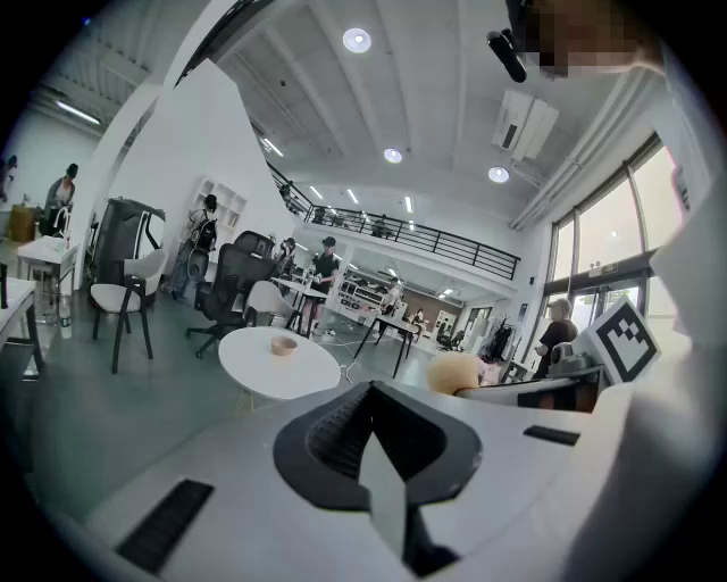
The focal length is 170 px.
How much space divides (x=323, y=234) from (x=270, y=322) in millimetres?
4282

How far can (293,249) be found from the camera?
11.403 ft

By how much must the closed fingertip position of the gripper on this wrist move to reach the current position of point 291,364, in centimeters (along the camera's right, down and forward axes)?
(-29.6, 21.7, 50.2)

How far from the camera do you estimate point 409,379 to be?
248.0cm

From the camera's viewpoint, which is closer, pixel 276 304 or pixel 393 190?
pixel 276 304

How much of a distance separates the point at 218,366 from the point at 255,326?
62.2cm

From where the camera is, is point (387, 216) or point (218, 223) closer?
point (218, 223)

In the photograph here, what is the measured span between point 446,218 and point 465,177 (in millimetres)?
1309

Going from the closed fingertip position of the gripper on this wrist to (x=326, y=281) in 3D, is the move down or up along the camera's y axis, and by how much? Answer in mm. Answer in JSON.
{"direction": "up", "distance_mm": 278}

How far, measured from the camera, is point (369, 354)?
9.602 ft

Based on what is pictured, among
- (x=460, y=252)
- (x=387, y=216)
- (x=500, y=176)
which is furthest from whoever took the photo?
(x=387, y=216)

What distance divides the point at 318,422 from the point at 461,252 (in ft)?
17.777

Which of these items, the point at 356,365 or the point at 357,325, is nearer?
the point at 356,365

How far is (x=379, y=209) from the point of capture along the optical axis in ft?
17.608

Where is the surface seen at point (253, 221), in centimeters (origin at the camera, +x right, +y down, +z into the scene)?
(-233.1, -155.1, 306.3)

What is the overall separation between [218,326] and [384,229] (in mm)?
5022

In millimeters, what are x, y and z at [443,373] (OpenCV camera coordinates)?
(76, 77, 151)

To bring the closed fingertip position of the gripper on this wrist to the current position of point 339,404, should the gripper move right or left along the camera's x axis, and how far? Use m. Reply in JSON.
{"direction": "left", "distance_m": 0.022}

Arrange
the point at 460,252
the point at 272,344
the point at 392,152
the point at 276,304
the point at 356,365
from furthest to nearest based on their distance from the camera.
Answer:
1. the point at 460,252
2. the point at 392,152
3. the point at 356,365
4. the point at 276,304
5. the point at 272,344

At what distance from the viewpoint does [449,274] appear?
14.803ft

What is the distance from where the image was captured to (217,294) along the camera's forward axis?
113.2 cm

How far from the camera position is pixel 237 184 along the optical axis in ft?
7.973

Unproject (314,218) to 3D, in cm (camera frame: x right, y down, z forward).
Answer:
(-194.1, -289.6, 605.0)

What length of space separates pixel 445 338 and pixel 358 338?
10.654 ft

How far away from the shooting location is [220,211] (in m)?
2.347

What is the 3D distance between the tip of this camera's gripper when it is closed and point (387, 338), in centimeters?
455.0

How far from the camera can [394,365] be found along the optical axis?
2.802 metres
